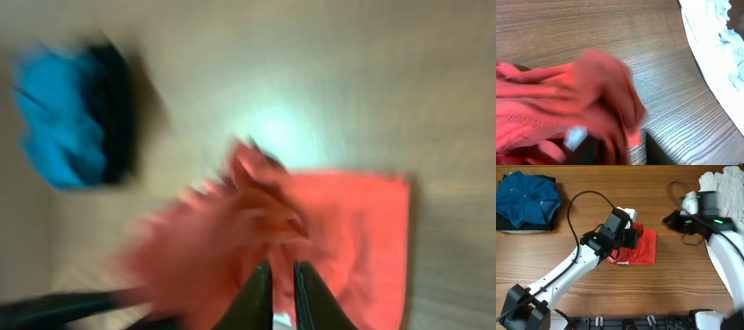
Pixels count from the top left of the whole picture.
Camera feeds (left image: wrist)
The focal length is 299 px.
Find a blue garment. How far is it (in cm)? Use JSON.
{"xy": [58, 129], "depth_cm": 46.2}
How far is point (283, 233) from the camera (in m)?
0.300
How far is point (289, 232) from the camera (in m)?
0.299
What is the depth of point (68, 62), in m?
0.454
